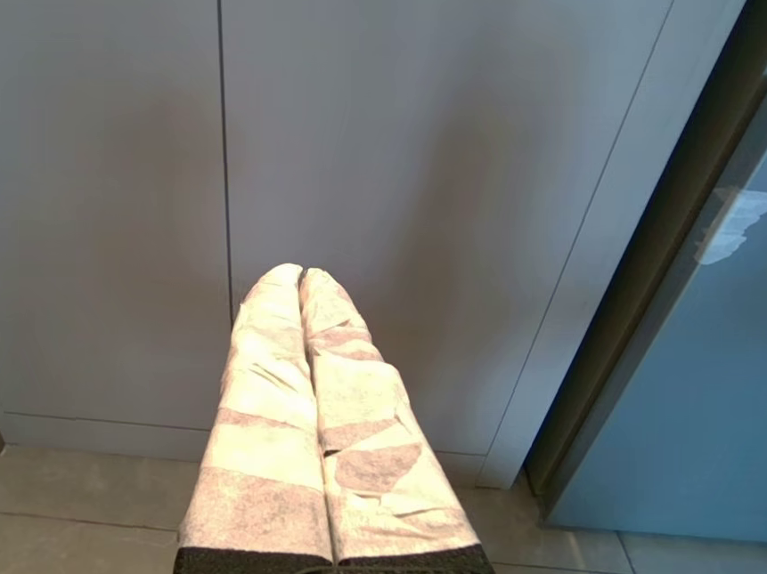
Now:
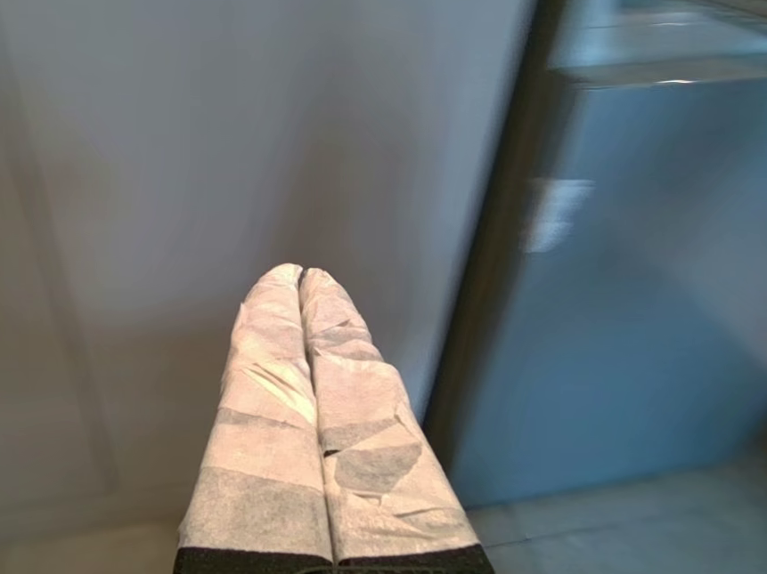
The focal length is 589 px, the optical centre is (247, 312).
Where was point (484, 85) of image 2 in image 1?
[685, 87]
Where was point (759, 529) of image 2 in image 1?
out of view
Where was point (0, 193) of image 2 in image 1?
[207, 135]
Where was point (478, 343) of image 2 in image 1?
[627, 354]
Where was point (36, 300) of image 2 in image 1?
[213, 236]
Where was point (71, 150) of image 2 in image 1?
[274, 105]
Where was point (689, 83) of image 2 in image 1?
out of view
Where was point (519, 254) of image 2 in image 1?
[693, 264]
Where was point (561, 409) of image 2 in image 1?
[708, 443]
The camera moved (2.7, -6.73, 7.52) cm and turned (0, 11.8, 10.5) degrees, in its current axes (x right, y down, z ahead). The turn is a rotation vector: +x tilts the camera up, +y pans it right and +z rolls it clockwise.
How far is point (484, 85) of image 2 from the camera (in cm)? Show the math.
Match in image 1: (685, 87)
Lens distortion: small
Without the rotation = (685, 87) rotated by (0, -11.8, -10.5) degrees = (479, 54)
Parallax in y = 54 − 85 = -31 px
Pixels from centre = 54 − 312 = -258 px
Depth = (focal length × move down − pixels from centre × move ahead) ÷ parallax = (589 × (-6.73) − (-258) × 7.52) ÷ (-31) = (-3963.97 − (-1940.16)) ÷ (-31) = -2023.81 ÷ (-31) = 65.3 cm
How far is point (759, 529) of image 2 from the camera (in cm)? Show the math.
Match in image 1: out of view, so can't triangulate
Depth ≈ 103.5 cm
